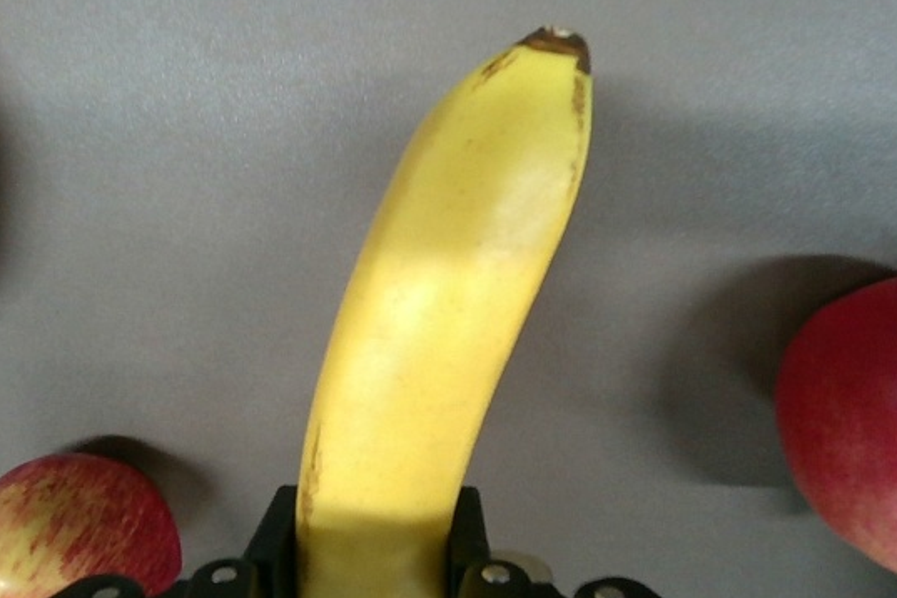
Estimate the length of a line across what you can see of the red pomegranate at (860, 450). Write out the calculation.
Physical span ≈ 6.5 cm
Edge pixels: (860, 289), (860, 548)
Span in the image = 548 - 289 = 259 px
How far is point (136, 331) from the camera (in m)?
0.213
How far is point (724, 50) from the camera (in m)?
0.179
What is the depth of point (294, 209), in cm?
19.8
